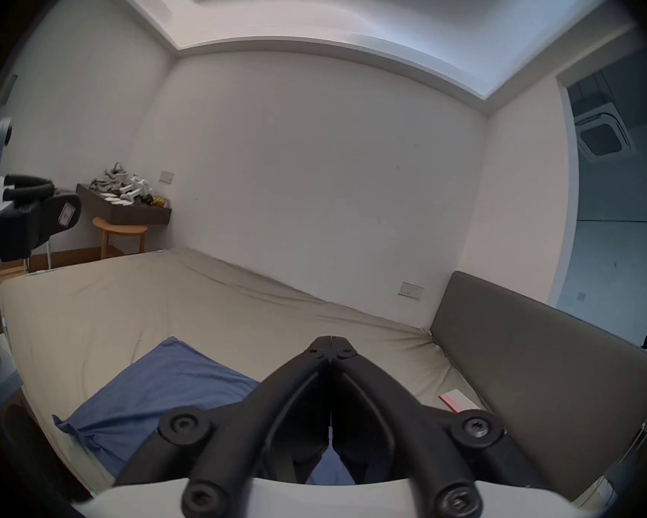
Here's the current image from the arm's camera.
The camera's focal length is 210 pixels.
Of pixel (331, 142) and pixel (355, 397), the one nearer the lens is pixel (355, 397).
distance from pixel (390, 82) to pixel (355, 397) is roughly 1.89 meters
The camera is separated from pixel (197, 193) by 1.46 meters.
